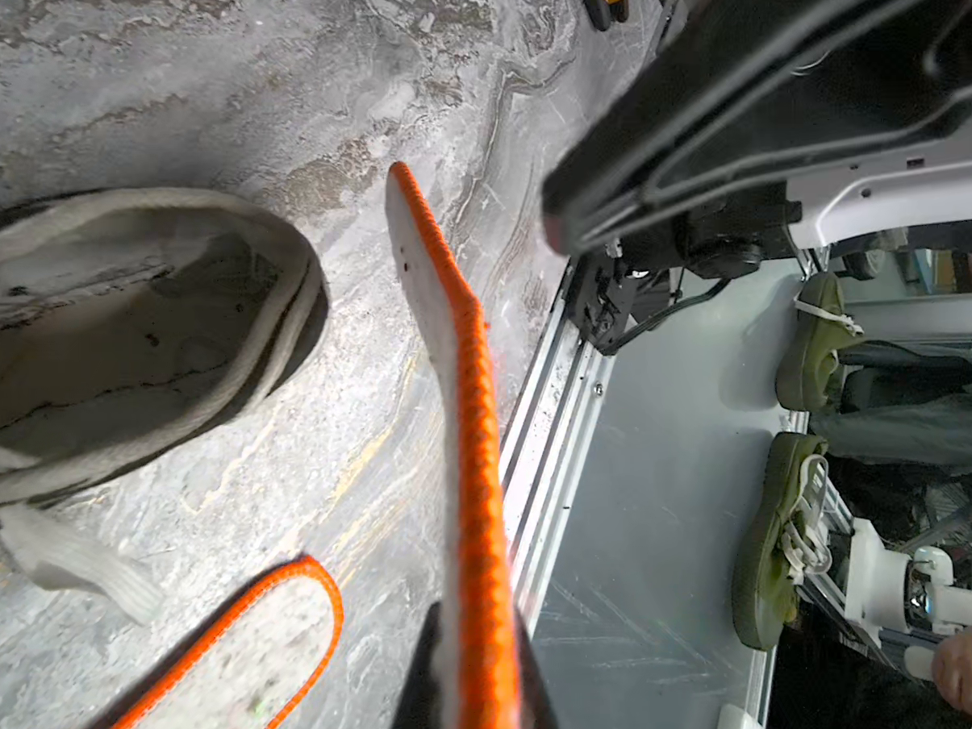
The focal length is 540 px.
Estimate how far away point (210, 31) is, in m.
0.249
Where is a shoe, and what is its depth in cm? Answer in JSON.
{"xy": [765, 601], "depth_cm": 58.8}
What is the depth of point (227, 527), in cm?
24.9
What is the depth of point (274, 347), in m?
0.196
